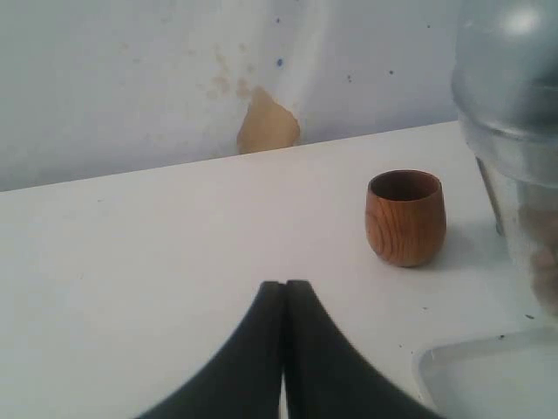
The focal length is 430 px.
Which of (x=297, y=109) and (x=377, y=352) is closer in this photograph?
(x=377, y=352)

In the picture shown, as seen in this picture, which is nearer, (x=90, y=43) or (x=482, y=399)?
(x=482, y=399)

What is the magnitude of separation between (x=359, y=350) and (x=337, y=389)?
29.1 centimetres

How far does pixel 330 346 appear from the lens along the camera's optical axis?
82 millimetres

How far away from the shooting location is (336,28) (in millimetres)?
684

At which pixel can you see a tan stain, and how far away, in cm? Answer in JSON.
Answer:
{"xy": [268, 122], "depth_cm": 74.7}

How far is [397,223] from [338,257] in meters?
0.085

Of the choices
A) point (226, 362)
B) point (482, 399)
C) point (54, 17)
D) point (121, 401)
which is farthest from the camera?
point (54, 17)

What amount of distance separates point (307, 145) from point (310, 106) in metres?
0.069

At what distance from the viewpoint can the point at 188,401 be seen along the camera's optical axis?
0.063 m

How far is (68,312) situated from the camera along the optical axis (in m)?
0.430

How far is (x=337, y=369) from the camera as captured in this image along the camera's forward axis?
0.242ft

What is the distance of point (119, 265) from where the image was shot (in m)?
0.489

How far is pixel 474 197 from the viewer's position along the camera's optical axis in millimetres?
511

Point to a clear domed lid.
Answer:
(510,52)

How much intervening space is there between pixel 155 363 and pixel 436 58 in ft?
2.050

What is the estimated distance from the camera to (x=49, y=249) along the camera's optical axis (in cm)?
54.2

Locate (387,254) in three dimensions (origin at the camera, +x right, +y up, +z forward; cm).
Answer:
(10.3, -6.0, 40.2)

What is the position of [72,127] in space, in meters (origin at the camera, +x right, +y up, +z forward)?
(-0.344, 0.106, 0.728)

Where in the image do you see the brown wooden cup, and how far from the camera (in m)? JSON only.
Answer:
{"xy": [405, 219], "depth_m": 0.378}
